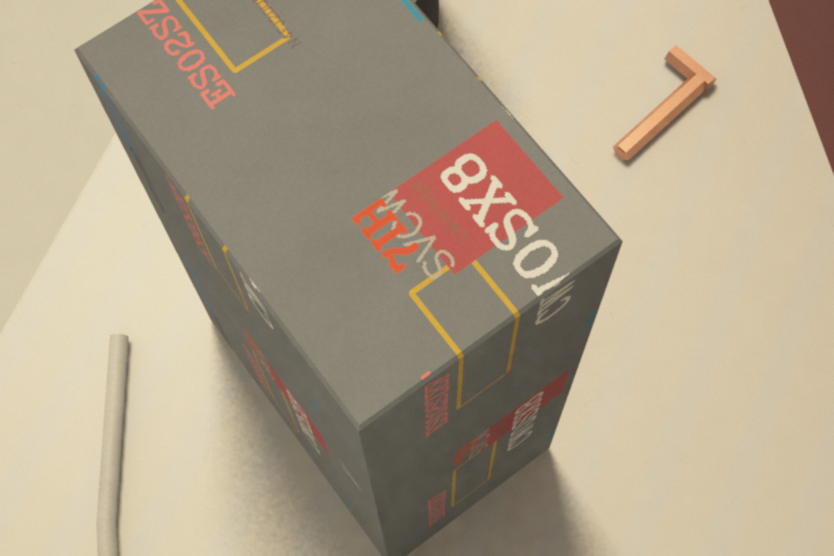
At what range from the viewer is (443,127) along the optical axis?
0.839 feet

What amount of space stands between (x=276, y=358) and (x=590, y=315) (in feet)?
0.237

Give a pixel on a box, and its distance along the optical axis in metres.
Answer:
(363, 238), 0.247 metres

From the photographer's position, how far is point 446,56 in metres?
0.262

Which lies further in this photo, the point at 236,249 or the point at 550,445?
the point at 550,445

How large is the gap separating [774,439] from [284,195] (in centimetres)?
22.2

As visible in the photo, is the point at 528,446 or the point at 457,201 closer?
the point at 457,201

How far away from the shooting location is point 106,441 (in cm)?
40.5

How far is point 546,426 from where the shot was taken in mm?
369

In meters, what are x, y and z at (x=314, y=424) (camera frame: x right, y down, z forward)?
(-0.025, 0.036, 0.314)

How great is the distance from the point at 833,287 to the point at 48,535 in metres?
0.269

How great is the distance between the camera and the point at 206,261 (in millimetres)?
299

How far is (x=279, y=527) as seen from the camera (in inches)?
15.75

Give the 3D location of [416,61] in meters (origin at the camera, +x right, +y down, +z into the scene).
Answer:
(0.000, -0.045, 0.261)

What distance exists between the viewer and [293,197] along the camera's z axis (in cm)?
25.1

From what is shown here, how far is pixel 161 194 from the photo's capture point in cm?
29.4

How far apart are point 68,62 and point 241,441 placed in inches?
36.33

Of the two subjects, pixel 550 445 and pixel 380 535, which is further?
pixel 550 445
